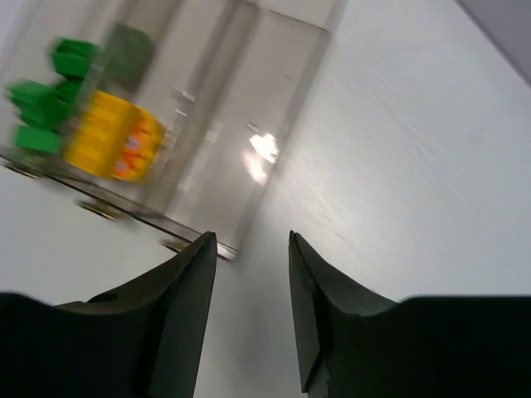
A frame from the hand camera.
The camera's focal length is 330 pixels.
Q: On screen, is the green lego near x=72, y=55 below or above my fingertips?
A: Above
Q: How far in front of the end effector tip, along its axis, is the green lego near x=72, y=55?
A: Approximately 196 millimetres
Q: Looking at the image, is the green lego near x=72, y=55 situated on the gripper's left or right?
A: Left
